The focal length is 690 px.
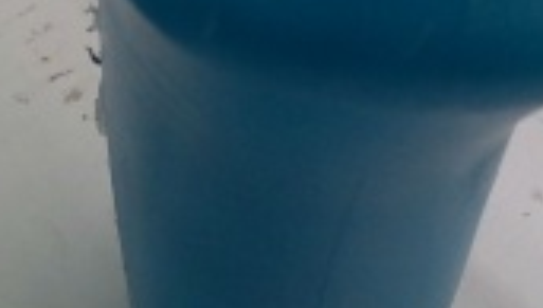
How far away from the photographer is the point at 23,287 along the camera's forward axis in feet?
0.578

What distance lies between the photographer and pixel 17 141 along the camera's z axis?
203 mm

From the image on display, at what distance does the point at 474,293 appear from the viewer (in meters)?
0.188

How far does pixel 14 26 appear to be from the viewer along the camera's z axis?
0.231 m

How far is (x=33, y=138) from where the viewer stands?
0.204m

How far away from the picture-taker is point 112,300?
177 millimetres

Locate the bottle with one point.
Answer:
(303, 261)
